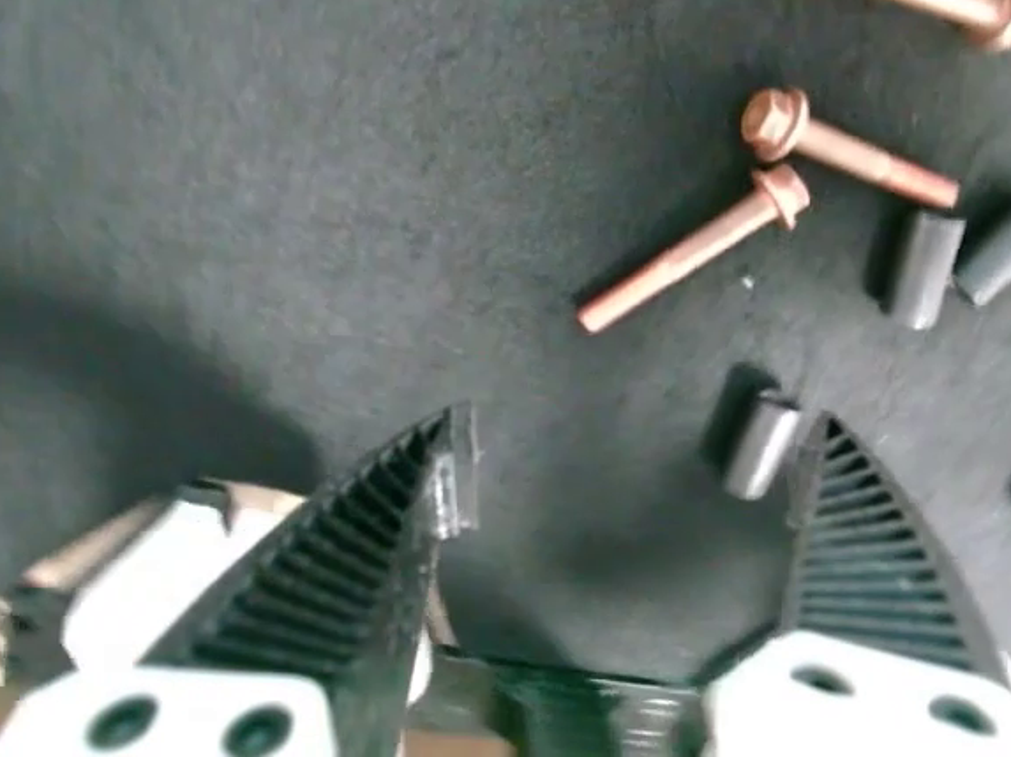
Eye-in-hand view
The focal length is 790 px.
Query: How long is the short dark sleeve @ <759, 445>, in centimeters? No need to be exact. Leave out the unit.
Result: 4
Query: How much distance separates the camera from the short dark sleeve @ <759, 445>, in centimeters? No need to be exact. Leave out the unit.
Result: 25
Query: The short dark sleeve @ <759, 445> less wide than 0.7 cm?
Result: No.
